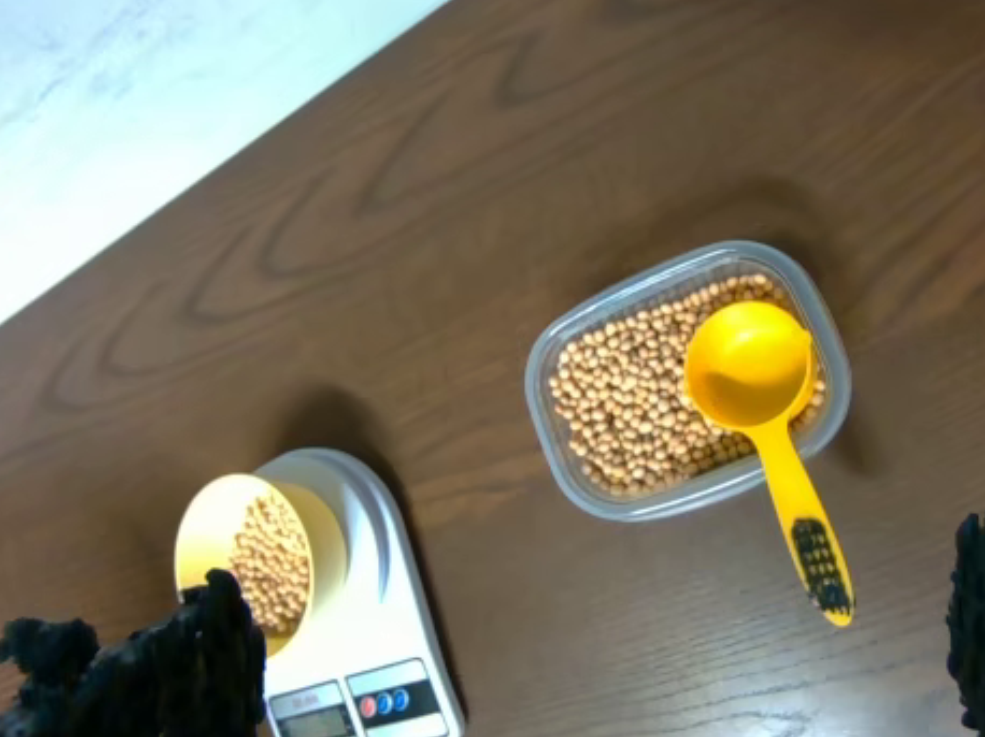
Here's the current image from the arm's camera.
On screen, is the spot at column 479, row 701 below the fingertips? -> Yes.
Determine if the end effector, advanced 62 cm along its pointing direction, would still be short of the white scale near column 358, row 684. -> No.
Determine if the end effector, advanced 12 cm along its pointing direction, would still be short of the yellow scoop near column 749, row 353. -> Yes.
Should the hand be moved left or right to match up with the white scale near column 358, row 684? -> Left, no doubt.
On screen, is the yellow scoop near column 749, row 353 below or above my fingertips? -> In the photo, the yellow scoop near column 749, row 353 is above the fingertips.
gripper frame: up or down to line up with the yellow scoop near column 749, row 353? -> It's down in the gripper's frame.
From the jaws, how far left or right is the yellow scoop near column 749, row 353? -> Roughly 8.7 cm to the right.
